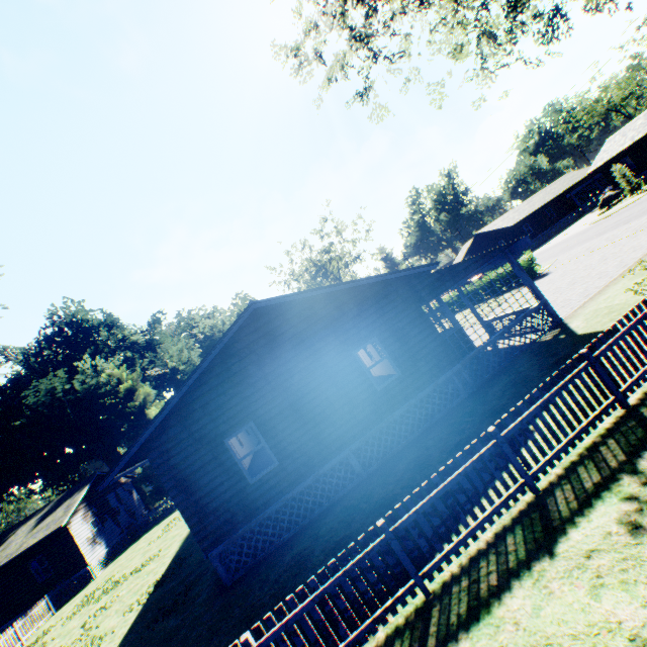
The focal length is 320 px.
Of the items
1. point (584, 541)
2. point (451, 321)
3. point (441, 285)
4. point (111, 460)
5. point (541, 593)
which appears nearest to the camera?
point (541, 593)

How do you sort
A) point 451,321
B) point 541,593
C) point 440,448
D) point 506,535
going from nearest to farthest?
1. point 541,593
2. point 506,535
3. point 440,448
4. point 451,321

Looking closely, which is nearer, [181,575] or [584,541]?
[584,541]

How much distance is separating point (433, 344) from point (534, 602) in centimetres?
817

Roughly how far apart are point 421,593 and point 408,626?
0.51 m

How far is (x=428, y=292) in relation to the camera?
11.4 metres

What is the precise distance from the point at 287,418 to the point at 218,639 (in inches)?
210

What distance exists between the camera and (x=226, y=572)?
31.4 feet

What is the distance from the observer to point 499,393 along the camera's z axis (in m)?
10.0

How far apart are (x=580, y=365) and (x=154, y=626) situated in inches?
548

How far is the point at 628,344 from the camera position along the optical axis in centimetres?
645

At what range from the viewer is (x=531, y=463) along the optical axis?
20.8 feet

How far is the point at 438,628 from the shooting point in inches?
177

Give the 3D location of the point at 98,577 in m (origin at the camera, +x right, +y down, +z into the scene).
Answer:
(-15.64, 17.68, 22.50)

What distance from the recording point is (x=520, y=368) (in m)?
10.8

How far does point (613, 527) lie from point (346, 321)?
8177mm

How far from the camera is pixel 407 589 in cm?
506

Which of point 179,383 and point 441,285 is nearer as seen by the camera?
point 441,285

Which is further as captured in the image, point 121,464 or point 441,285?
point 441,285

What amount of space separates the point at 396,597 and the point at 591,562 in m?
2.74

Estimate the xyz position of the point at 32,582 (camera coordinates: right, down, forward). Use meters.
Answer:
(-19.93, 17.78, 22.19)

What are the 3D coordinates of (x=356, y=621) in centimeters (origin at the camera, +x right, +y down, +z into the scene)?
(50, 453, 493)

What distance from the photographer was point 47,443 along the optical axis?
116 ft
